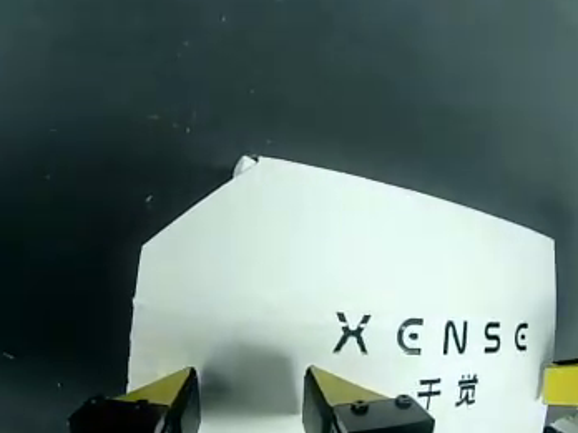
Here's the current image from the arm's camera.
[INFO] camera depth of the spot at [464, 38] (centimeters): 22.0
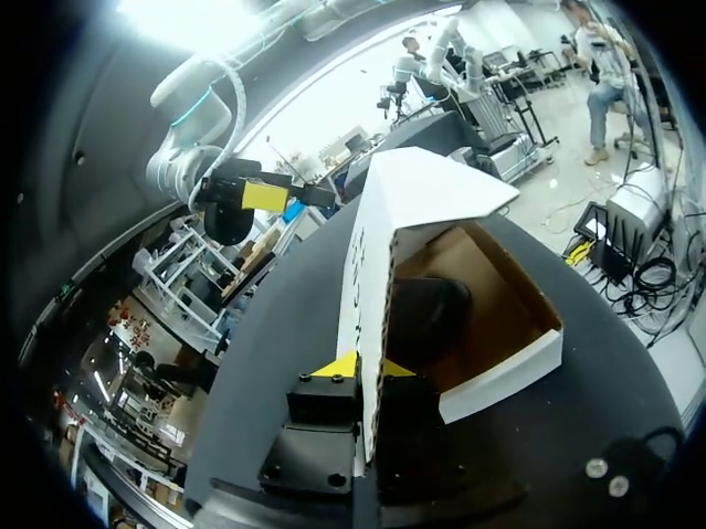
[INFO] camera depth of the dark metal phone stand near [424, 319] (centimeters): 18.1
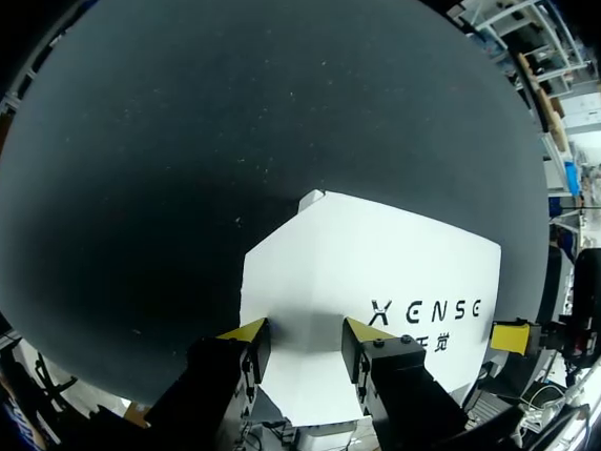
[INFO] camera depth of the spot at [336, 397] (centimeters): 10.4
